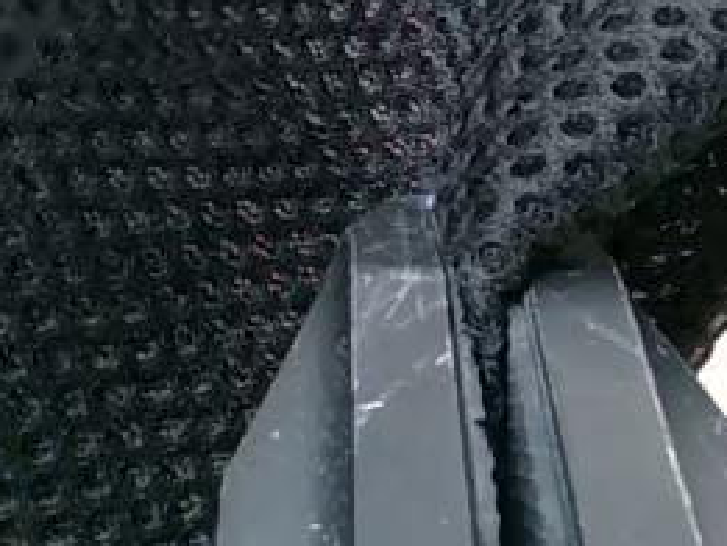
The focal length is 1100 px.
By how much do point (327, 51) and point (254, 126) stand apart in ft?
0.033

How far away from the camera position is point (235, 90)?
4.08 inches

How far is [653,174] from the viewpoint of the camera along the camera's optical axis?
0.240 feet

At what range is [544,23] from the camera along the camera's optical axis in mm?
78

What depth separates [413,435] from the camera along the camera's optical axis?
64 millimetres

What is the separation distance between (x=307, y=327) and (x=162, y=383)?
0.108 feet

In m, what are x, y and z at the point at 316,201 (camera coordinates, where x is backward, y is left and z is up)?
(-0.105, 0.004, 0.007)

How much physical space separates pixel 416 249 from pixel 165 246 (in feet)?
0.116

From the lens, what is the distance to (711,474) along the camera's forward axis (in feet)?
0.210

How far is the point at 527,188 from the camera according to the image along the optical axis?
0.231 feet

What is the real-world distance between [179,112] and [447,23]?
0.027 meters

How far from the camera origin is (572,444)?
0.064m

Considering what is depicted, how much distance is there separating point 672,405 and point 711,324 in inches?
1.18

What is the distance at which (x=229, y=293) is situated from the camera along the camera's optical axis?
0.103 metres

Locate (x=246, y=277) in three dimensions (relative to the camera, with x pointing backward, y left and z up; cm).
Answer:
(-10.4, 1.1, 0.0)

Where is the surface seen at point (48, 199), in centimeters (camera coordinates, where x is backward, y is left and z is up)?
(-9.6, 2.8, 0.7)

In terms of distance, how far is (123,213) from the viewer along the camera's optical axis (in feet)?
0.326

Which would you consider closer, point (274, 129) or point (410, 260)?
point (410, 260)

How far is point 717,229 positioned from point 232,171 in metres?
0.044
